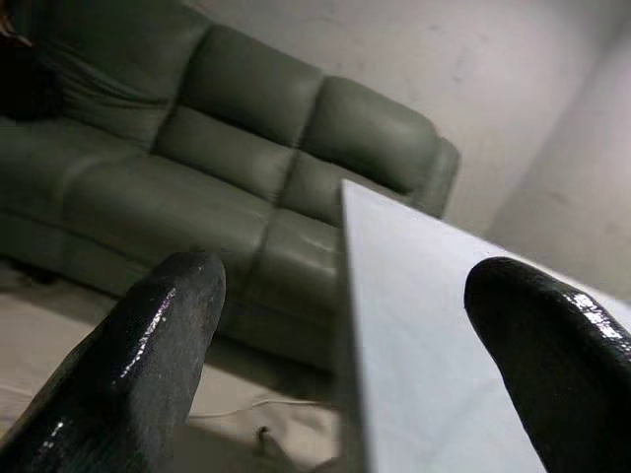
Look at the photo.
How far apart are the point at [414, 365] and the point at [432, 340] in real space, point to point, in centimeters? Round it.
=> I'd say 6 cm.
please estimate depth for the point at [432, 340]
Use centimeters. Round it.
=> Roughly 36 cm from the viewpoint.
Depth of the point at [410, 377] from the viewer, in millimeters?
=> About 291 mm.
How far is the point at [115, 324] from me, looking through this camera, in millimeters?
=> Maybe 66 mm.
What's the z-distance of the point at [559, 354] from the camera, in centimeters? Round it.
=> 7 cm.
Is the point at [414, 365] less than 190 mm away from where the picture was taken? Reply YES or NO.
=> NO
